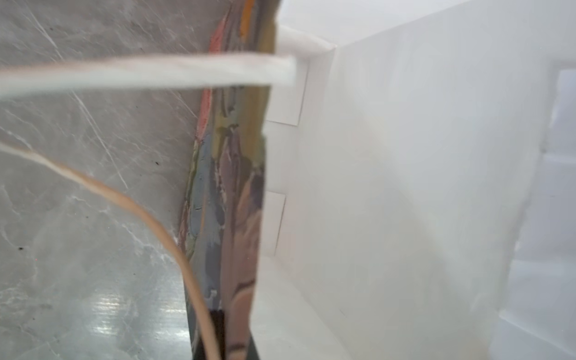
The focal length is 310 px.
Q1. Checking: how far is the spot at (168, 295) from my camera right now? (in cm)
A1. 32.8 cm

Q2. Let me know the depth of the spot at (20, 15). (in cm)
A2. 24.6 cm

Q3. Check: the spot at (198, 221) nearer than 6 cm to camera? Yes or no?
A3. No

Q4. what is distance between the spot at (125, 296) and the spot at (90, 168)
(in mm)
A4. 133 mm

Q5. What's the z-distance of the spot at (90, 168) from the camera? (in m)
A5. 0.285 m

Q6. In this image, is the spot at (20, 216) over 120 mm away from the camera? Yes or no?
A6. Yes

